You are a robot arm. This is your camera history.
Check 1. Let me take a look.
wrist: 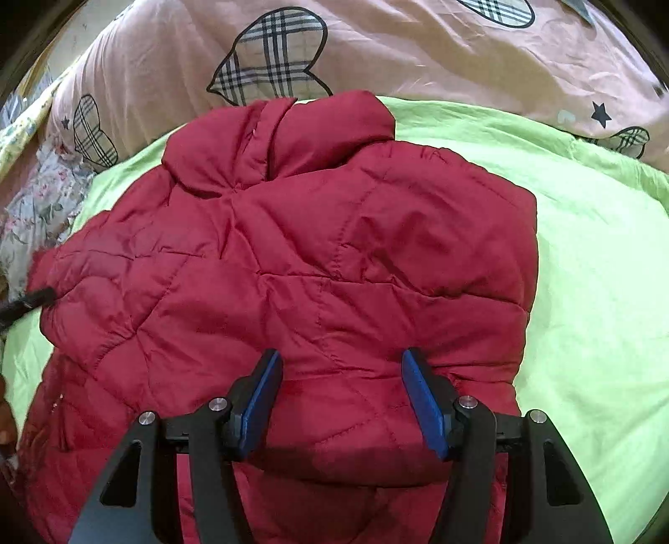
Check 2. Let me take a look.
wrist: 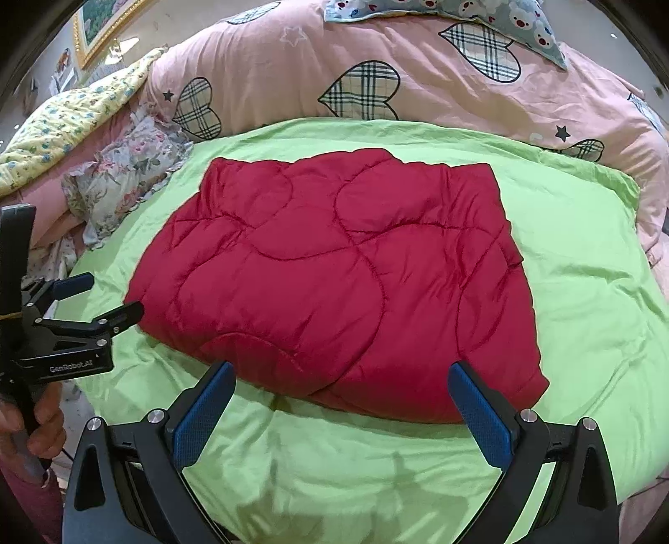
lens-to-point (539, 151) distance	40.6 cm
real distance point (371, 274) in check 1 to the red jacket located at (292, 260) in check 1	4.3 cm
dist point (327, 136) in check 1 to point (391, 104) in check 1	12.4 cm
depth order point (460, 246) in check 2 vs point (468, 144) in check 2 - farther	Point (468, 144) in check 2
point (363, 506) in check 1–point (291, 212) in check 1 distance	15.1 cm
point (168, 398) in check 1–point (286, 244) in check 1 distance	10.6 cm
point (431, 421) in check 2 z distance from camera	17.7 cm
